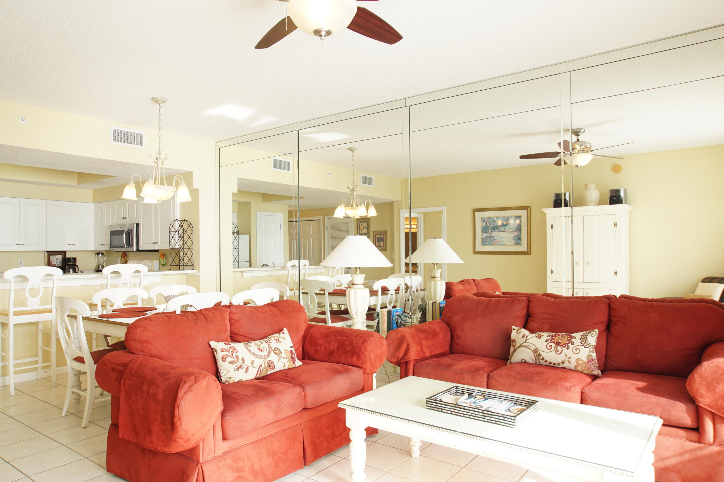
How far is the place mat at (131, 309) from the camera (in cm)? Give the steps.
Edges: (112, 309), (157, 309)
Physical span ≈ 41.9 cm
Span in the image = 157 - 112 = 45 px
Focal length ≈ 480 px
Depth = focal length × physical span / span in the image = 480 × 41.9 / 45 = 446.9 cm
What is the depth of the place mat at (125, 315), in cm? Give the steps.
Edges: (97, 316), (147, 314)
Physical span ≈ 41.4 cm
Span in the image = √((147 - 97)² + (316 - 314)²) = 50 px
Depth = focal length × physical span / span in the image = 480 × 41.4 / 50 = 397.4 cm
